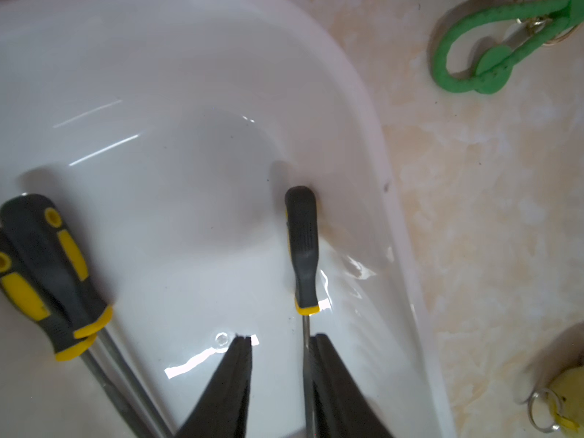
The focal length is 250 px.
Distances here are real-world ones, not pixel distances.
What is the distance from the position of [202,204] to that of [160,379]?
96 mm

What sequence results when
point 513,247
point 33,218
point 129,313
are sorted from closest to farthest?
point 33,218 → point 129,313 → point 513,247

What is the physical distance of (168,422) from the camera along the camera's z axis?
0.456ft

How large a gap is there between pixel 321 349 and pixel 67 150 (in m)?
0.132

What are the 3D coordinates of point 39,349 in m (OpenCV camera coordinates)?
(-0.128, 0.062, 0.116)

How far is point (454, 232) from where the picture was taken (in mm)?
162

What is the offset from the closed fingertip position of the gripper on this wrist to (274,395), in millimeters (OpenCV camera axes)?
(-5, 51, 56)

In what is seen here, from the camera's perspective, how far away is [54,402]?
0.122 m

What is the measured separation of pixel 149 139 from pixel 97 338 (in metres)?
0.097

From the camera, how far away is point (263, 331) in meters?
0.142

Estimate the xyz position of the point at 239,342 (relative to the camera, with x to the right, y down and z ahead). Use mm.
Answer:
(-19, 42, 90)

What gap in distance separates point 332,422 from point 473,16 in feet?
0.590

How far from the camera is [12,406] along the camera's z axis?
4.60 inches

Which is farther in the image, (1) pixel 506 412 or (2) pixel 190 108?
(1) pixel 506 412

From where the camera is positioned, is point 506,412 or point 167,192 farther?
point 506,412

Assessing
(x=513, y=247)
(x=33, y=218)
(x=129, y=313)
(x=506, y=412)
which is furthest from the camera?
(x=506, y=412)

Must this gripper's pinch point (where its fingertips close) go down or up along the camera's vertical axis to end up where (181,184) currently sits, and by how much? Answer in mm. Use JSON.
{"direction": "up", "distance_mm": 66}

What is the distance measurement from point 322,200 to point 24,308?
5.72 inches

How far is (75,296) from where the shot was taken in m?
0.102

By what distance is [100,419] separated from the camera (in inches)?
5.08

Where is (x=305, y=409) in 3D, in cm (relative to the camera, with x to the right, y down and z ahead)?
(0.8, 11.4, 15.9)

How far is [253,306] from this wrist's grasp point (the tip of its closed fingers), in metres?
0.045

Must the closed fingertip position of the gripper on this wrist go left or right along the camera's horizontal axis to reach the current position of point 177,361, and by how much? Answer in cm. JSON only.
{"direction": "left", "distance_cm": 5.7}

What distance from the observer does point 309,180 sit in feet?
0.431

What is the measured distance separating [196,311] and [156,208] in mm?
56

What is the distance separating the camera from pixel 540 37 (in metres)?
0.141
